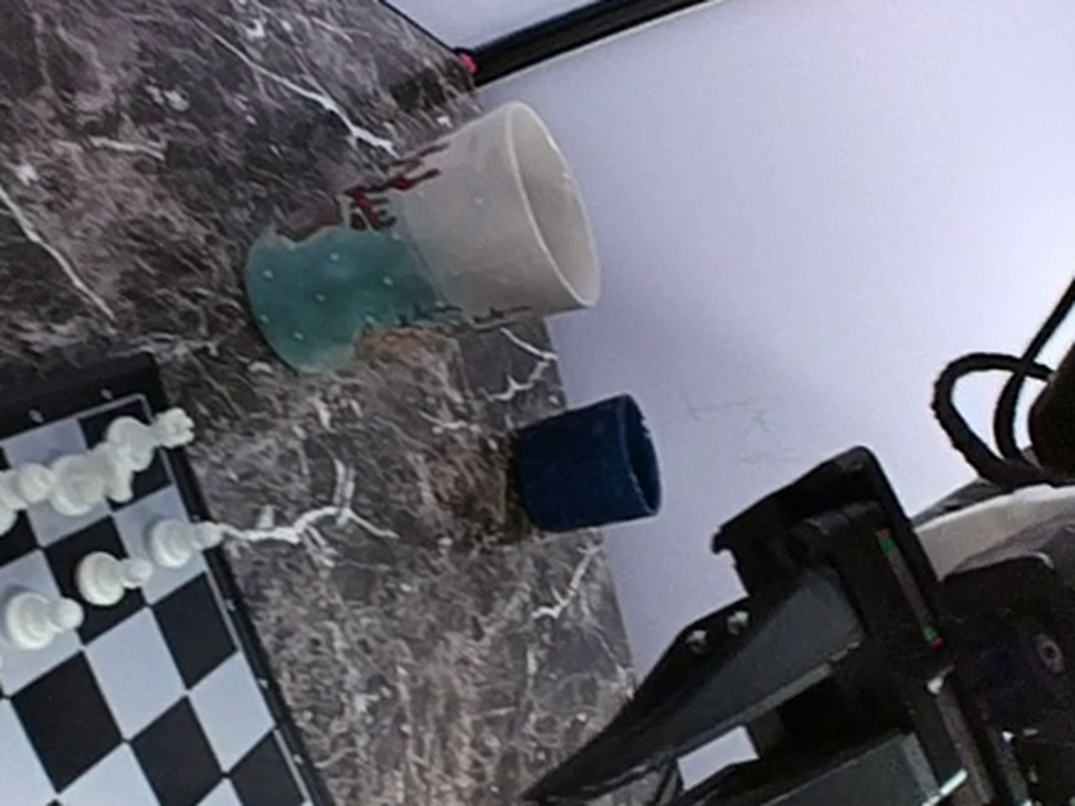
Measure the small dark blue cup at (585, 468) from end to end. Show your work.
True size ≈ 8.3 cm
Edge pixels: (571, 410), (600, 525)
Apparent size = sqrt((600 - 571)^2 + (525 - 410)^2) = 119 px
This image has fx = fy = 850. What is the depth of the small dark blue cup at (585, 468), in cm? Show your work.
Distance = focal length * true size / apparent size = 850 * 8.3 / 119 = 59.3 cm
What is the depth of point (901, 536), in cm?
17.2
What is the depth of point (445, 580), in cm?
47.3
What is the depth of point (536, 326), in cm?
72.9
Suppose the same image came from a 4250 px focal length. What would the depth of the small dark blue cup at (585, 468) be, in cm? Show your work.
Distance = focal length * true size / apparent size = 4250 * 8.3 / 119 = 296.4 cm
